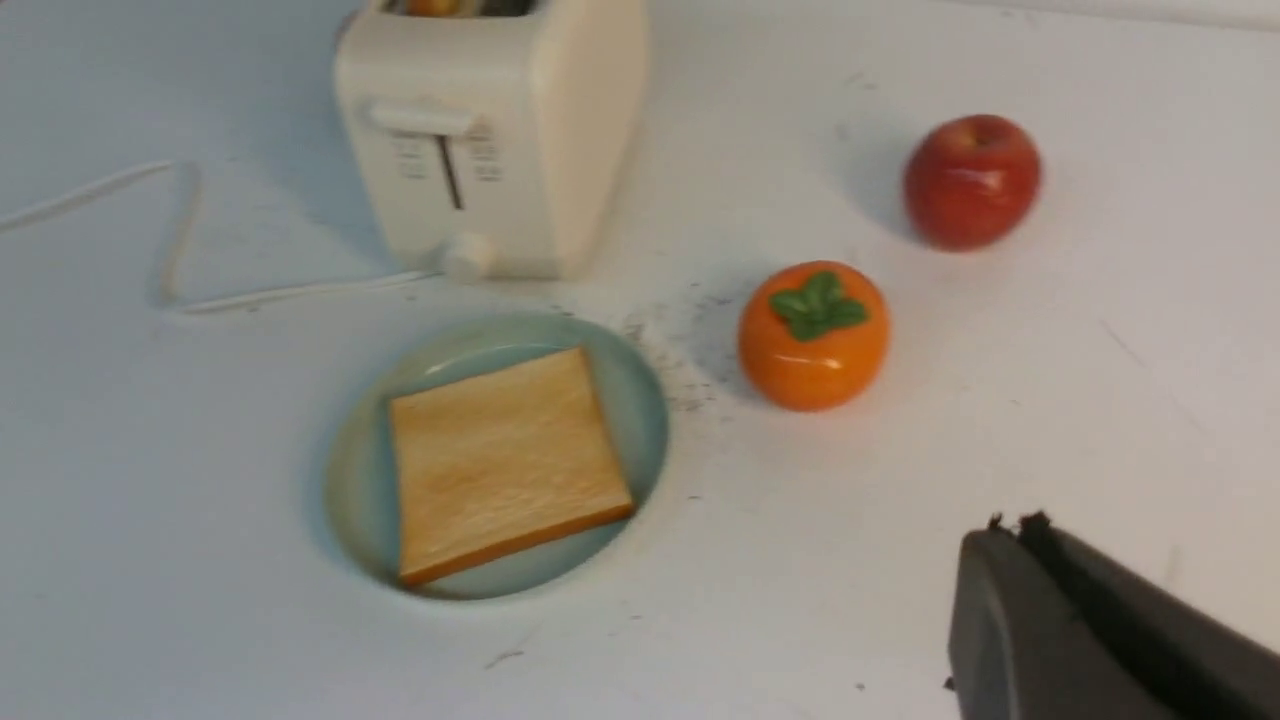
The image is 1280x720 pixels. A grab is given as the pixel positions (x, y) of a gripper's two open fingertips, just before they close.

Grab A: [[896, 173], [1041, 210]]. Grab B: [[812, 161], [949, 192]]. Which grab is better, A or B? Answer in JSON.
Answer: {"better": "A", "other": "finger_hits_object"}

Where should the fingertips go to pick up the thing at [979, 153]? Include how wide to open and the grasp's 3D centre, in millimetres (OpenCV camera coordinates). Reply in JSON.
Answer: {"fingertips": [[894, 176], [1048, 196]], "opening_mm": 90, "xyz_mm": [189, -115, 553]}

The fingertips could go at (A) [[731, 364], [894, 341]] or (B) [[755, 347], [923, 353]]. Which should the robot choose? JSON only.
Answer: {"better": "A", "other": "finger_hits_object"}

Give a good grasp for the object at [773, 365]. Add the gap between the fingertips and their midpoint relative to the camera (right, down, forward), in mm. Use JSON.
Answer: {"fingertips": [[729, 342], [895, 350]], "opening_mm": 90, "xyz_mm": [84, -16, 499]}

